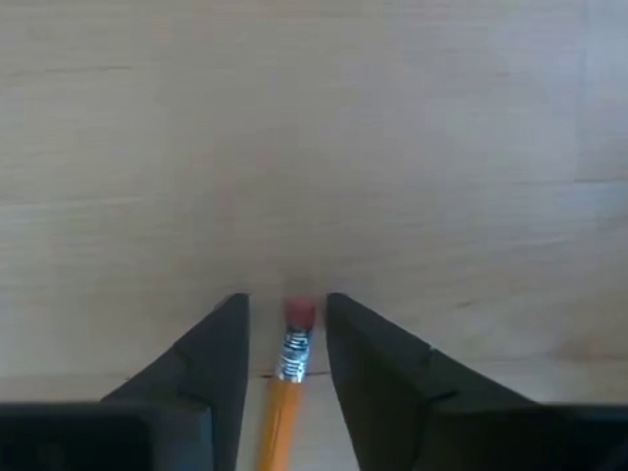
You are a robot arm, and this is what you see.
<question>As the gripper's camera sees it, which way, up or down, to aim at the pencil located at (288, 383)?</question>
<answer>down</answer>
<question>How big is the sideways gap from the hand to the pencil located at (288, 383), and which way? (in metres) Use signs: + is right.</question>
<answer>-0.002</answer>
